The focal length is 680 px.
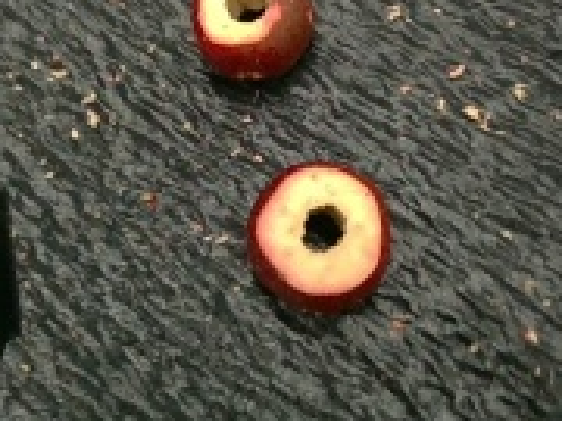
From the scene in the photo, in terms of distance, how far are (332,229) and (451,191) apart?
31 mm

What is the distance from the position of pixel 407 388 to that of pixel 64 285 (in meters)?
0.081

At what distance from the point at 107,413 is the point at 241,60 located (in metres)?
0.085

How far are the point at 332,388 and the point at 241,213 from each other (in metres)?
0.044

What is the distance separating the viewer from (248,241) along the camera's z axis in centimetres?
14.7

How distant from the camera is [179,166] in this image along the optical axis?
0.166m

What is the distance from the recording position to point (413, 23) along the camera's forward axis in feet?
0.549

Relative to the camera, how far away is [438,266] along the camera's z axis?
0.508 feet

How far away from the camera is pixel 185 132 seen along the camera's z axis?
6.60 inches

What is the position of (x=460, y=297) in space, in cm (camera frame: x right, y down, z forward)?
(3.9, 1.9, 15.2)

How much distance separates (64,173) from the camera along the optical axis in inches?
6.55

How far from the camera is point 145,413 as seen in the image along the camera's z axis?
0.494 ft

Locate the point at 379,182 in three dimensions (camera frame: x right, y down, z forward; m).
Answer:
(0.023, -0.007, 0.161)

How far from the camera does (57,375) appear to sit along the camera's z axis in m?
0.153

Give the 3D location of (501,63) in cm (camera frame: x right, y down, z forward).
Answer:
(5.2, -3.5, 16.2)

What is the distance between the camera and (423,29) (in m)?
0.167

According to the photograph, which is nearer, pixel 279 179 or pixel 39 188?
pixel 279 179

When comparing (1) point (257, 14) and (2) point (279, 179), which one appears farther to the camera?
(1) point (257, 14)

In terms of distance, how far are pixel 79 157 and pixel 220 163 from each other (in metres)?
0.036

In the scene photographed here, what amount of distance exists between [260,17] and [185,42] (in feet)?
0.070

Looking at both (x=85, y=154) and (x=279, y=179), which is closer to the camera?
(x=279, y=179)
